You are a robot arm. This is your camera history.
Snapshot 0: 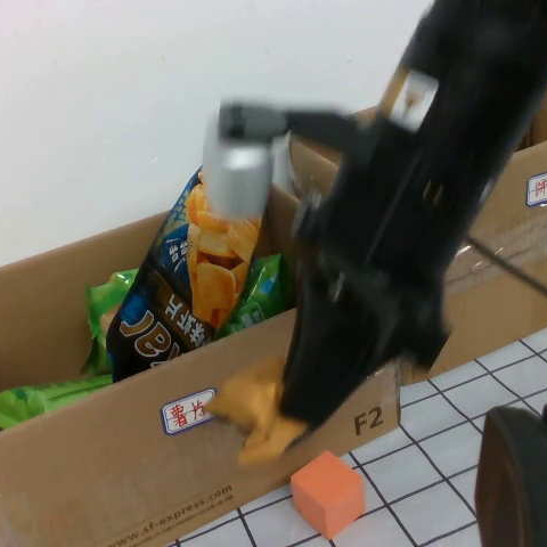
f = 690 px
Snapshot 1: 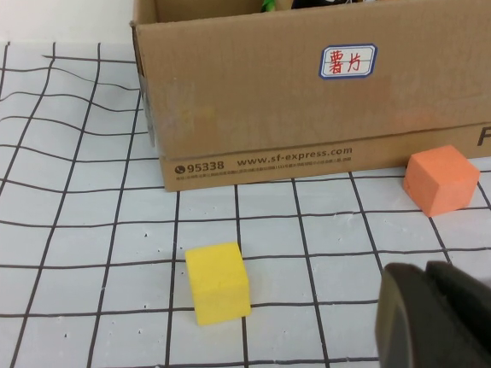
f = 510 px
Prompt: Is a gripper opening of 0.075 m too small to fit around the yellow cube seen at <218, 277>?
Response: No.

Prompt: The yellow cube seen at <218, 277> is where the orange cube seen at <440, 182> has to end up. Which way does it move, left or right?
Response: left

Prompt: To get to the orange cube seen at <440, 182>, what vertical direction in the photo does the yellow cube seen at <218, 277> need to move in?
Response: up

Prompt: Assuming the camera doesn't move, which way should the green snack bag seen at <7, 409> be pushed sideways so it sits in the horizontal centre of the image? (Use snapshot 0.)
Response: right

